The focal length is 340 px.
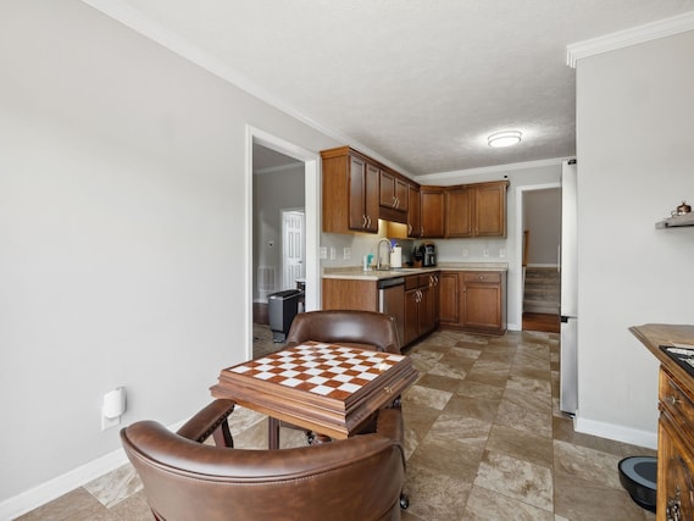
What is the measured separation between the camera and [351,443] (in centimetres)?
57

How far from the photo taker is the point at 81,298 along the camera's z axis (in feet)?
5.72

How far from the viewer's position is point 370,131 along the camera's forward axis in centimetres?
387

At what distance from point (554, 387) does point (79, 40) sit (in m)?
4.06

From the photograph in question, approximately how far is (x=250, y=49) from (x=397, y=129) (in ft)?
6.34

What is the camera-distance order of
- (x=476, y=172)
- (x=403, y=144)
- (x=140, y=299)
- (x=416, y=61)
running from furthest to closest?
(x=476, y=172) → (x=403, y=144) → (x=416, y=61) → (x=140, y=299)

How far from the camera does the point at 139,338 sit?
6.57ft

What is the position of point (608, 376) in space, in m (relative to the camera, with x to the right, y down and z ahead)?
(1.66, 0.74, 2.21)

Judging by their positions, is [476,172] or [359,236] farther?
[476,172]

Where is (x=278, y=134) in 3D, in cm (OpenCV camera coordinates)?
(-61, -111, 303)

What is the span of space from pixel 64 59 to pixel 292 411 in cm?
202

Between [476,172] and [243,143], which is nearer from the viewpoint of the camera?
[243,143]

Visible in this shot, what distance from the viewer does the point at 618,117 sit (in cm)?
217

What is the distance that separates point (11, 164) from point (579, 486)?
3.11 metres

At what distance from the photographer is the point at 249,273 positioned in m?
2.73

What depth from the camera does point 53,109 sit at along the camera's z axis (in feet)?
5.37

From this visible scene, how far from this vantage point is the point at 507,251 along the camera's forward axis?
534cm

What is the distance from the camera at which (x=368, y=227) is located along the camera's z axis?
13.1ft

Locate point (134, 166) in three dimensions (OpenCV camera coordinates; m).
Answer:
(-1.23, -0.54, 1.97)

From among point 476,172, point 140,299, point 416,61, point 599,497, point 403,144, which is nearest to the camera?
point 599,497

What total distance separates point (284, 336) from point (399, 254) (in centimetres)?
205

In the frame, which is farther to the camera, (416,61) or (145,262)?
(416,61)

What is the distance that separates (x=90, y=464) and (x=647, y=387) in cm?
319
